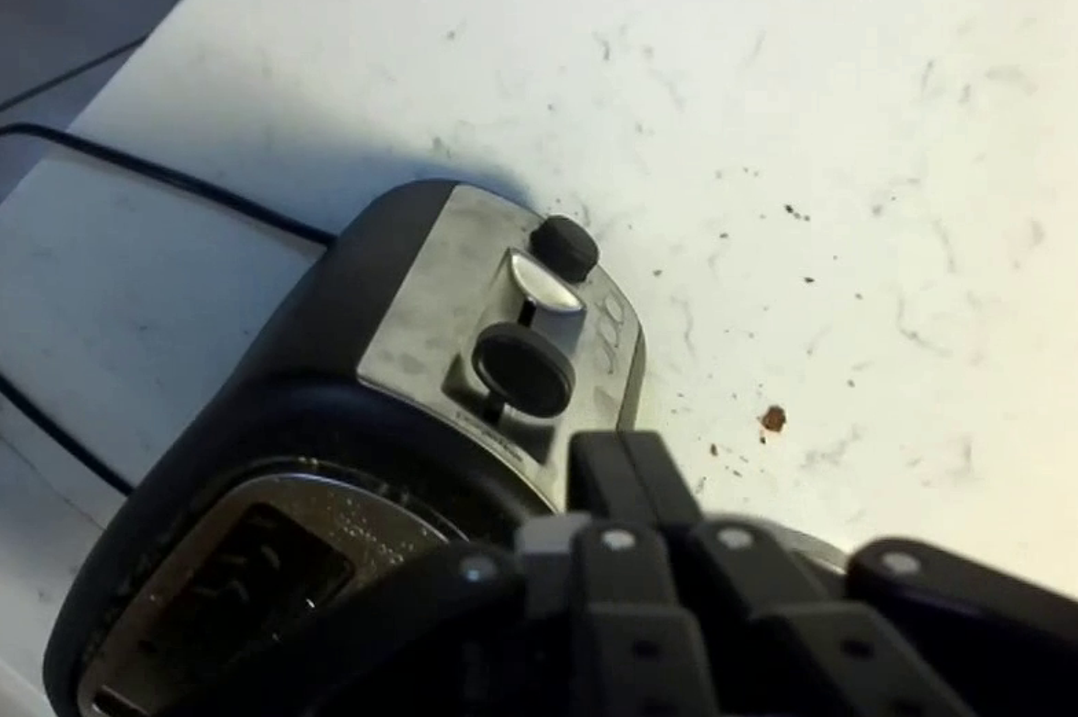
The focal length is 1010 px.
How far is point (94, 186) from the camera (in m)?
0.490
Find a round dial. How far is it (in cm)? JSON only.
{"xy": [565, 249], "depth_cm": 40.0}
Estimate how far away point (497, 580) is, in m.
0.119
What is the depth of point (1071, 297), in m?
0.413
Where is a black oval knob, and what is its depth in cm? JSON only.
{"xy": [524, 368], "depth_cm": 32.1}
